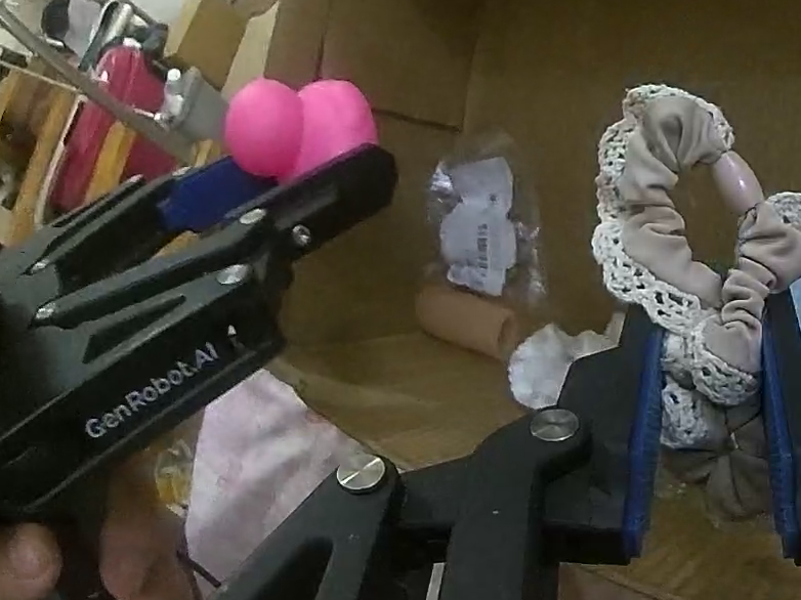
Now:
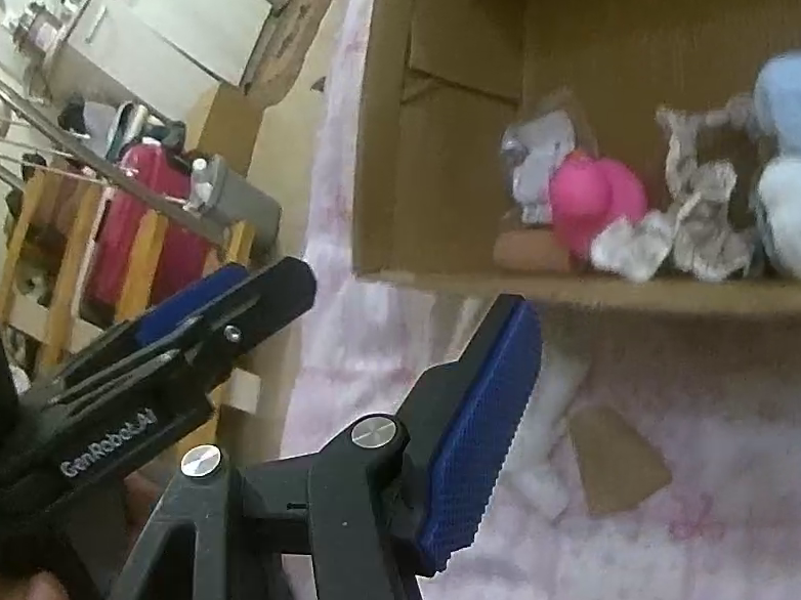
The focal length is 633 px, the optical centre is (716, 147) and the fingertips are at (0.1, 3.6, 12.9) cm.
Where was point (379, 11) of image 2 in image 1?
[289, 5]
